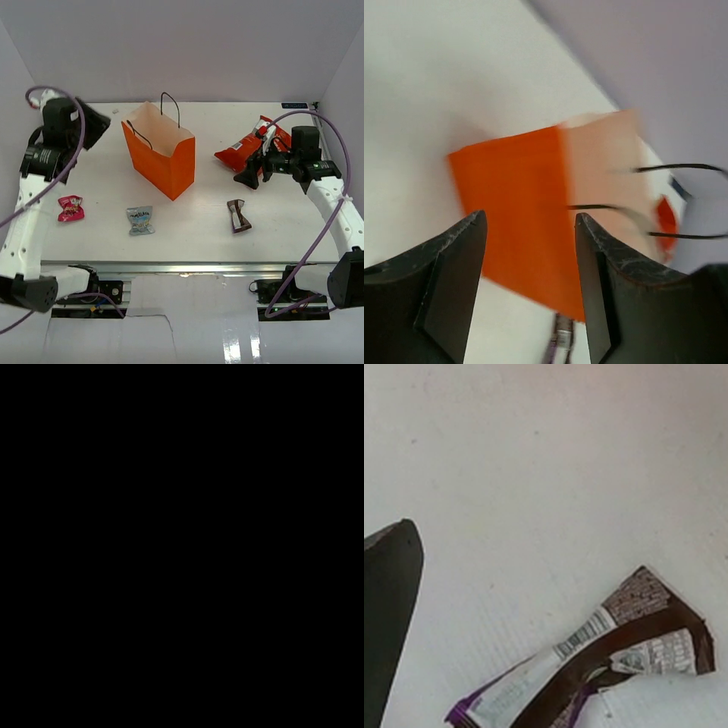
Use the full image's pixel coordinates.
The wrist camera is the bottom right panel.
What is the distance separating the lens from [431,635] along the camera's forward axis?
0.369 m

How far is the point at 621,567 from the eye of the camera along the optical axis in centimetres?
34.8

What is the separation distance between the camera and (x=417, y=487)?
382 mm

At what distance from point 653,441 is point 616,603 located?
9.0 cm

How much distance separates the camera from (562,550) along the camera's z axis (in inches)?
14.05

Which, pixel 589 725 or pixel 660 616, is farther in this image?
pixel 589 725

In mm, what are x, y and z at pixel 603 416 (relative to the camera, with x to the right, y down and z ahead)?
(32, -71, 360)

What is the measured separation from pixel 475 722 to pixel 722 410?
20.0 centimetres

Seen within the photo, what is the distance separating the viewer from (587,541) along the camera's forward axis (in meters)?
0.354

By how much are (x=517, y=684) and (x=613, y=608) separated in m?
0.057

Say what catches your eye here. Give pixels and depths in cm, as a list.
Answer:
- crumpled brown-and-white wrapper (581, 679): 31.0 cm

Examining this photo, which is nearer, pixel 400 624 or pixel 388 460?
pixel 400 624

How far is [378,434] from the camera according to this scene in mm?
392

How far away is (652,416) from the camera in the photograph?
0.353 metres

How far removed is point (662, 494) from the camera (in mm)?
346

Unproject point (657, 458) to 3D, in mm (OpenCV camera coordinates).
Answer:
(60, -47, 349)

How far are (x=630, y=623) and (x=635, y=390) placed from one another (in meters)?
0.128

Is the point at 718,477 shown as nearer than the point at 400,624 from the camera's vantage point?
No
